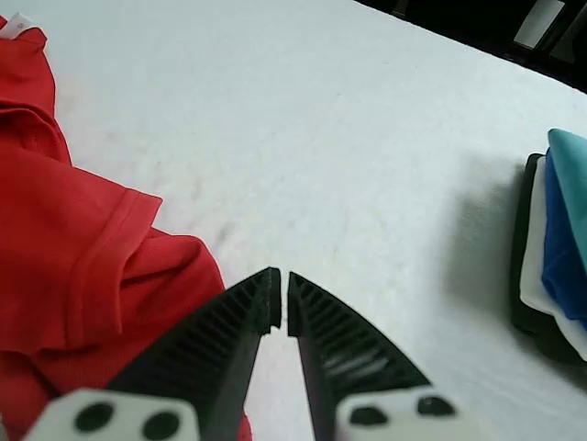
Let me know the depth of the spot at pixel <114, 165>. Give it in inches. 8.7 inches
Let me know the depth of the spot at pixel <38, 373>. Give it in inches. 6.0 inches
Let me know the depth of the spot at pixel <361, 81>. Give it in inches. 12.4 inches
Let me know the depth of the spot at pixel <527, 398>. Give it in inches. 7.4 inches
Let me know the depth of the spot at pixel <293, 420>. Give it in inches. 6.5 inches
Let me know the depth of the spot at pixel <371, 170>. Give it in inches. 10.2 inches
